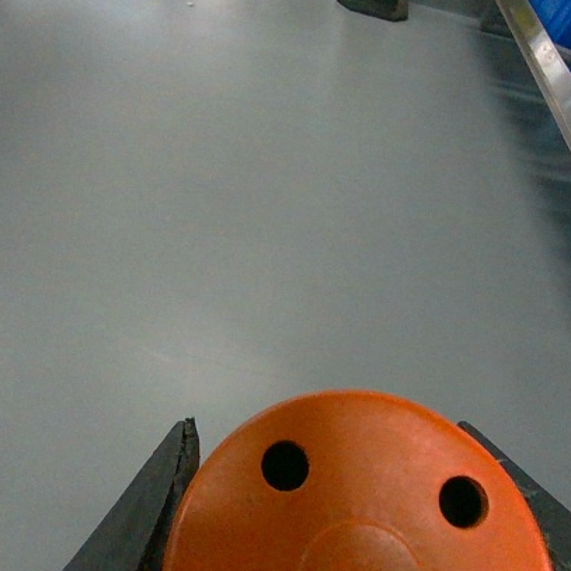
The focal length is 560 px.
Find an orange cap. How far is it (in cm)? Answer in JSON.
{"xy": [347, 500], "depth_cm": 6.7}
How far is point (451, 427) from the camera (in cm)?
7.1
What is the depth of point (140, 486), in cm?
7.6
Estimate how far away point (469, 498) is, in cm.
6.8
